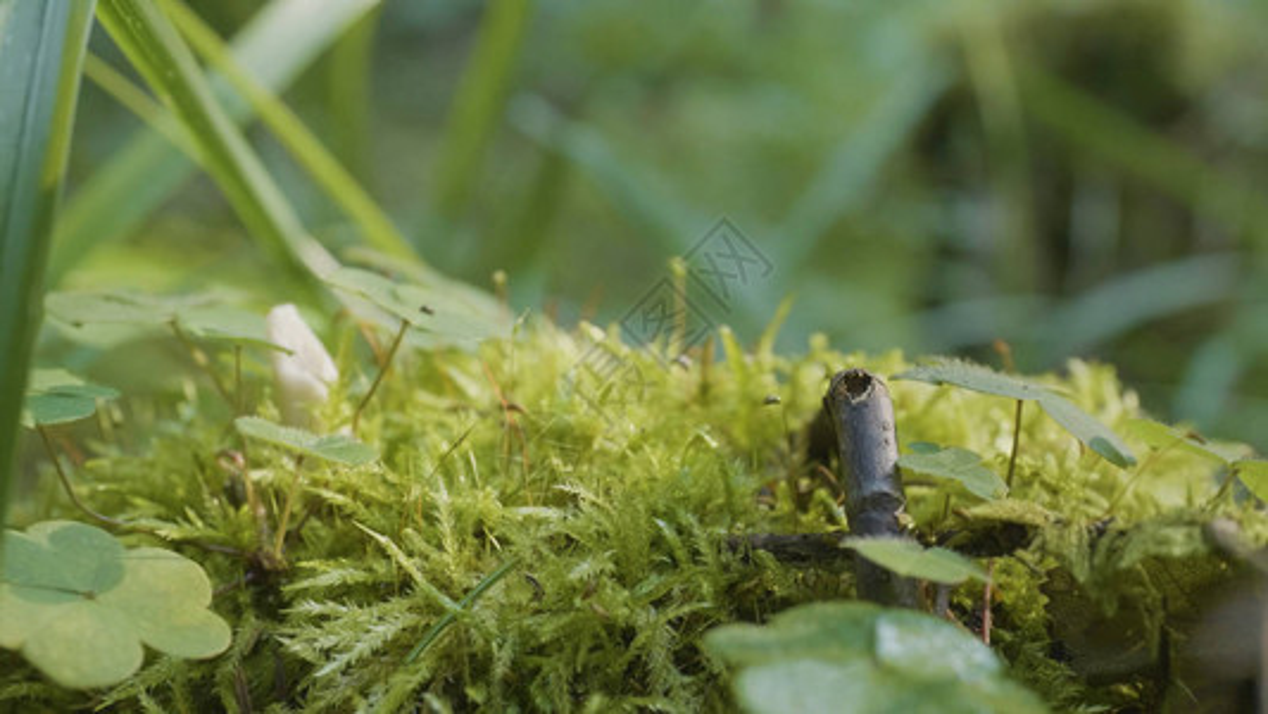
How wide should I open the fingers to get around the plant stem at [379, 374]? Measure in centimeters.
0.1
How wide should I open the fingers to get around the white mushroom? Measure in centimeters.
0.8
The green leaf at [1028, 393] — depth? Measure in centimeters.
11.7
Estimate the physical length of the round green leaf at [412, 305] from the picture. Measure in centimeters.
2.4
